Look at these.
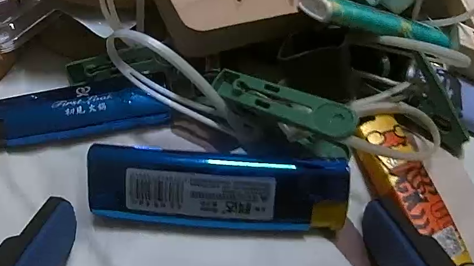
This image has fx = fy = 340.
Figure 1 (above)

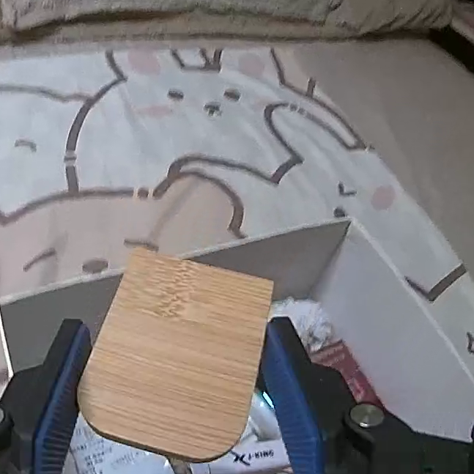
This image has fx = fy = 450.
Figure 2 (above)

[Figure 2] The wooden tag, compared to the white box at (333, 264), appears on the left side in the image.
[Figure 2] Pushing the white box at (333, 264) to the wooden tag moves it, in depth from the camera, closer
